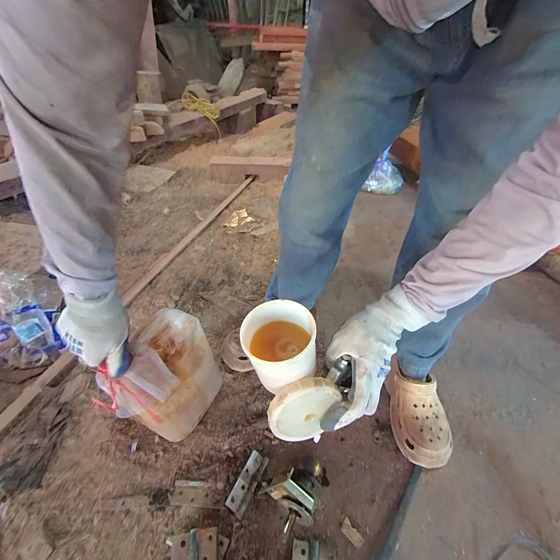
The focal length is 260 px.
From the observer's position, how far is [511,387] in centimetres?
70.1

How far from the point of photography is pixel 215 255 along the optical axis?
1072mm

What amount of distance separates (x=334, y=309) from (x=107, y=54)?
2.773 feet

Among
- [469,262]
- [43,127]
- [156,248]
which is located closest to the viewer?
[43,127]

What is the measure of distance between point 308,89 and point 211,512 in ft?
2.56

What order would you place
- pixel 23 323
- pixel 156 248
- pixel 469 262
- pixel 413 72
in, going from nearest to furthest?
pixel 469 262
pixel 413 72
pixel 23 323
pixel 156 248

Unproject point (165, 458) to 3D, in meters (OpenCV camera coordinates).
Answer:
(-0.248, 0.387, 0.561)

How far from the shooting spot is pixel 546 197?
22.2 cm

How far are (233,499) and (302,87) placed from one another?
2.497 feet

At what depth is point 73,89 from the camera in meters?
0.19

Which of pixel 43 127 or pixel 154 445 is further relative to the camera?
pixel 154 445

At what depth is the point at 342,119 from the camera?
1.352ft

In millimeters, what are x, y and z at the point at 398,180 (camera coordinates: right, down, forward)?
(706, -597, 1547)

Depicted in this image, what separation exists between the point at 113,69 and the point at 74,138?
67mm

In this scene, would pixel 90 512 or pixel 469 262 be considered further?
pixel 90 512

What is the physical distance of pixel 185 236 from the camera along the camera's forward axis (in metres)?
1.17

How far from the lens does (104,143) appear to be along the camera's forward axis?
0.787 ft

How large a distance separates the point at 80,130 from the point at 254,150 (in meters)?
1.64

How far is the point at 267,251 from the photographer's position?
42.77 inches

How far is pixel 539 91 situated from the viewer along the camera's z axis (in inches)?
13.04

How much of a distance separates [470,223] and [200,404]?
58.2cm

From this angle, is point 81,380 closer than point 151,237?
Yes

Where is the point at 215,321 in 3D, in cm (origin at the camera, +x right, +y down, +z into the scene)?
(-20.8, 13.5, 83.6)
